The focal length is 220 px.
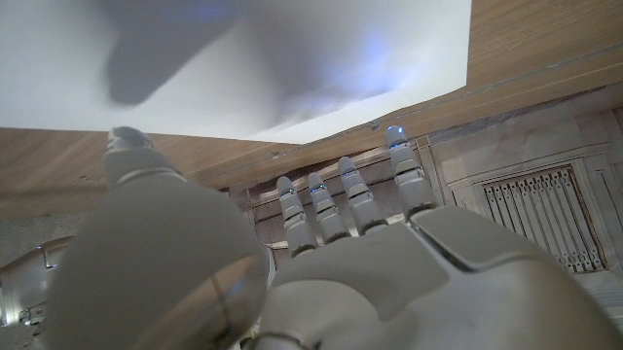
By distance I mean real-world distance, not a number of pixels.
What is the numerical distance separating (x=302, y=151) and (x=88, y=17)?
31.6cm

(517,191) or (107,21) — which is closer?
(107,21)

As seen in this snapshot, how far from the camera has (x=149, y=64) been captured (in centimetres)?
10.0

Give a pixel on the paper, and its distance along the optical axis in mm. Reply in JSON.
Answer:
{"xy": [293, 58], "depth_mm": 118}

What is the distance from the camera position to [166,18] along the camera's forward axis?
0.080 m

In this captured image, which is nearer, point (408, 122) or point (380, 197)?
point (408, 122)

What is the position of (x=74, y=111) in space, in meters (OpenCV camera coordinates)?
(-0.130, -0.036, 0.121)

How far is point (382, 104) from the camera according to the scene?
0.717 ft

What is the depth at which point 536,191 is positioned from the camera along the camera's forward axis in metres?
0.431

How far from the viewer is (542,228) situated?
16.92 inches

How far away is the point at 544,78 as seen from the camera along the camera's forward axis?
0.253 meters

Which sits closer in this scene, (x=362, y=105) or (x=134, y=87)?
(x=134, y=87)

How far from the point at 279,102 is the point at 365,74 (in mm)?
65

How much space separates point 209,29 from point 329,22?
0.170 ft

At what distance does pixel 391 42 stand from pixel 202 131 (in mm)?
160

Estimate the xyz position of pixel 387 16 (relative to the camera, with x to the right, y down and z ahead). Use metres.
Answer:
(0.038, -0.072, 0.102)

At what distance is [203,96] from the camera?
0.448 feet

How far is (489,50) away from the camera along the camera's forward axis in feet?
0.510
